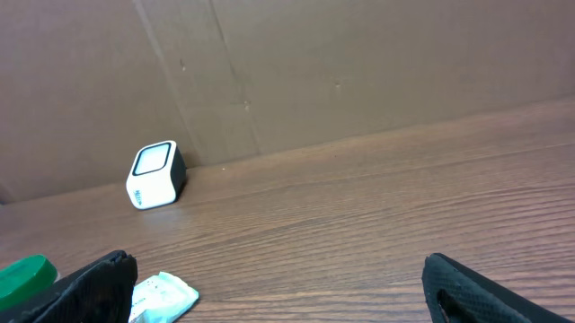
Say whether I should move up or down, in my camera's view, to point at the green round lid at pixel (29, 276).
down
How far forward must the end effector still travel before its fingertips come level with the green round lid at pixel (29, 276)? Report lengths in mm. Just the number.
157
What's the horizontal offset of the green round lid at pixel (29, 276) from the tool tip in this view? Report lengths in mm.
276 left
